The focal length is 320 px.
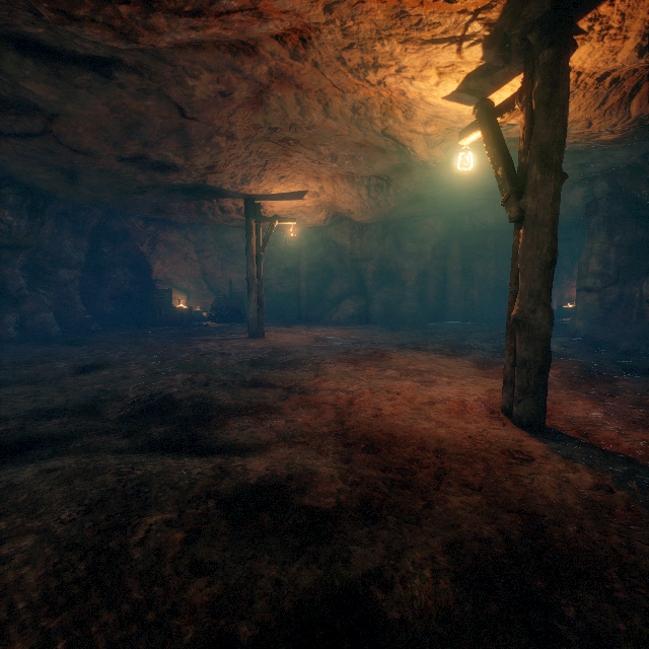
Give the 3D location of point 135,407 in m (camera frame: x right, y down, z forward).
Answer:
(-2.76, 1.21, 4.73)

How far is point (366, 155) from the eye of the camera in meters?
8.48

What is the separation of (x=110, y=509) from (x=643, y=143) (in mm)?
12106

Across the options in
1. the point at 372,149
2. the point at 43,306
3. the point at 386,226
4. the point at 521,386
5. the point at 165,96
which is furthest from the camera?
the point at 386,226

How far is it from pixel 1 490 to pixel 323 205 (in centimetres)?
1202

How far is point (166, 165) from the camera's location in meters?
8.34

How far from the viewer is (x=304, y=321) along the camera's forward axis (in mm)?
16562

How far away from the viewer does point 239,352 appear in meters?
8.54

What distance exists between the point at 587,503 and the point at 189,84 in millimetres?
7700

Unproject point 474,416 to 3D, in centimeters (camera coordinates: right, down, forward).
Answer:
(198, 121, 429)

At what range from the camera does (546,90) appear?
3.64 metres

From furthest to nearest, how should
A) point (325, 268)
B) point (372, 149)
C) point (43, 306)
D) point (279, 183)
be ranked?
1. point (325, 268)
2. point (43, 306)
3. point (279, 183)
4. point (372, 149)

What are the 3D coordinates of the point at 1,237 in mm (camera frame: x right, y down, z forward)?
(-10218, -2743, 10266)

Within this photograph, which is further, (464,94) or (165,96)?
(165,96)

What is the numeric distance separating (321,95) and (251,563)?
7250 millimetres

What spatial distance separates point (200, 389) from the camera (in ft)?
17.6

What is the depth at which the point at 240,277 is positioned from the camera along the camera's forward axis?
1953 cm

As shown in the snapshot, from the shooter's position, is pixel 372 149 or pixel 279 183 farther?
pixel 279 183

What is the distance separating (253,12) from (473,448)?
18.1ft

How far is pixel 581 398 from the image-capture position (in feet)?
16.7

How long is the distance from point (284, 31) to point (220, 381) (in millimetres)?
5477

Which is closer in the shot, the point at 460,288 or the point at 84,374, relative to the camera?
the point at 84,374

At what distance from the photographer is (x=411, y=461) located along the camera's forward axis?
10.6ft
